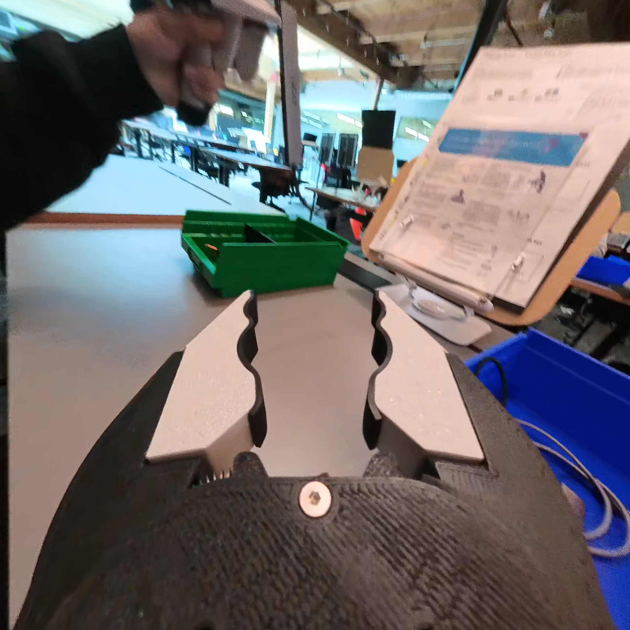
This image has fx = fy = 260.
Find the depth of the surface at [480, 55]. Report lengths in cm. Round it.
about 52 centimetres
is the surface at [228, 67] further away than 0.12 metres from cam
yes
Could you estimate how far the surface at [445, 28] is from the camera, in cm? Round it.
about 450 centimetres
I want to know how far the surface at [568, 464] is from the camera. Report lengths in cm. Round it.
about 29 centimetres
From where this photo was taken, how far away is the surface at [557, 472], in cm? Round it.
about 29 centimetres
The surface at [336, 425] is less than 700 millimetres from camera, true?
yes
